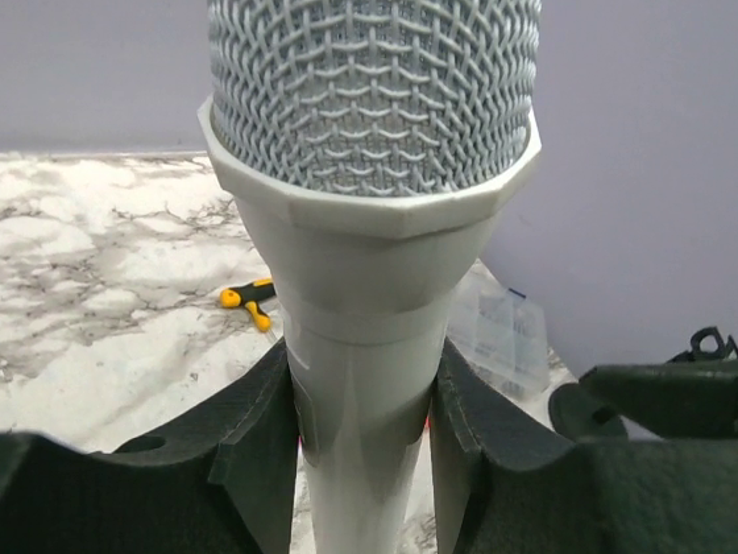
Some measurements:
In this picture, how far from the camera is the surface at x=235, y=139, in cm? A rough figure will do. 7
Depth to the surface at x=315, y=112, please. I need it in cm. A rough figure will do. 7
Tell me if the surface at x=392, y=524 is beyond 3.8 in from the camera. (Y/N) Y
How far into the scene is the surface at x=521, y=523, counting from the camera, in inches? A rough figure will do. 2
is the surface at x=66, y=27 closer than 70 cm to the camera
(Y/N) Y
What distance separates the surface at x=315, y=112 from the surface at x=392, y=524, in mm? 132
